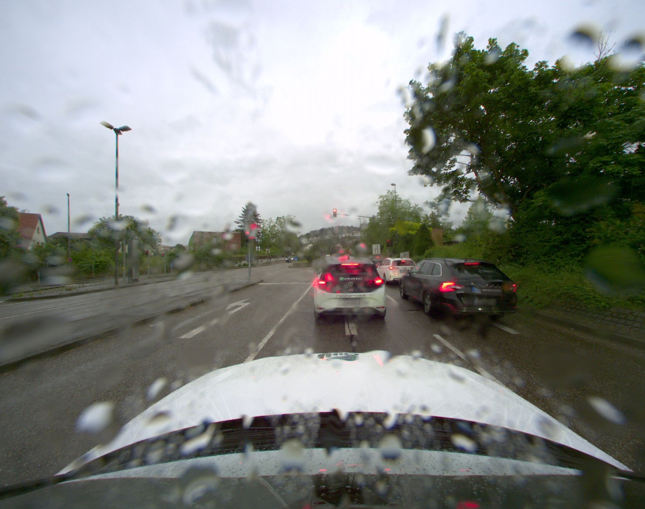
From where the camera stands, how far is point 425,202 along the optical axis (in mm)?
15072

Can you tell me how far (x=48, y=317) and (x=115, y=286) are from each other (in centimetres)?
931

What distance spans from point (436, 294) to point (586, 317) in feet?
11.0

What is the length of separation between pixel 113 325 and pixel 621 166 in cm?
1297

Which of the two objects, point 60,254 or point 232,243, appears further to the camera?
point 232,243

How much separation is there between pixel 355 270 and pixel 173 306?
559 cm

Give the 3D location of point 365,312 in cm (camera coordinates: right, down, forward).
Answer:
(101, 133, 587)

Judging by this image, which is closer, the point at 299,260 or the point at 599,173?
the point at 599,173

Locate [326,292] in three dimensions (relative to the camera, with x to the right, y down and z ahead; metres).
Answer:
(0.10, 0.86, 5.86)

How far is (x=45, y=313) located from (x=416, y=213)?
185ft

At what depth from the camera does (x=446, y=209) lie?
1507 cm

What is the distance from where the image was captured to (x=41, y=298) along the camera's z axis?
12000 millimetres

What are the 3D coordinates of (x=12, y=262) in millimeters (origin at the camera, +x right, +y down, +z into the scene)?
(-34253, 826, 30081)

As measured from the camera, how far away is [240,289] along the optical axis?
41.2 ft

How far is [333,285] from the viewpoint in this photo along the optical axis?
5.85 metres

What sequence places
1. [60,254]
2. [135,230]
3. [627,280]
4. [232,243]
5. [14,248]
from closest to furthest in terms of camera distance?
[627,280] < [14,248] < [60,254] < [135,230] < [232,243]

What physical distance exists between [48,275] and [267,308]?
46709mm

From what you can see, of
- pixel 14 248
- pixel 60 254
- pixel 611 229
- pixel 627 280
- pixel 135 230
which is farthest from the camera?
pixel 135 230

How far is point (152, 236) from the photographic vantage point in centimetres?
7199

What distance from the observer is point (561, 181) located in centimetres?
957

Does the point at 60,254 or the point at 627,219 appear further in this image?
the point at 60,254

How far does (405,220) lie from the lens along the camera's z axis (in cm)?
5268

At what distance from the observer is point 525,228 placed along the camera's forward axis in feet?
29.3
